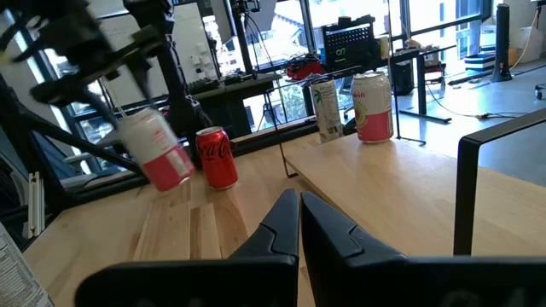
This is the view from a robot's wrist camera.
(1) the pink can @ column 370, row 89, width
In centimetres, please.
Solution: 6.1
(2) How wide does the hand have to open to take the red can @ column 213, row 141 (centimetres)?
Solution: 5.9
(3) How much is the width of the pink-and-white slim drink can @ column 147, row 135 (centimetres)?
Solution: 6.2
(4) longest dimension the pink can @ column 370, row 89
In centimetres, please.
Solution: 12.2
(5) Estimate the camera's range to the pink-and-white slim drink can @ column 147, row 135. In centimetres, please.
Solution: 37.8
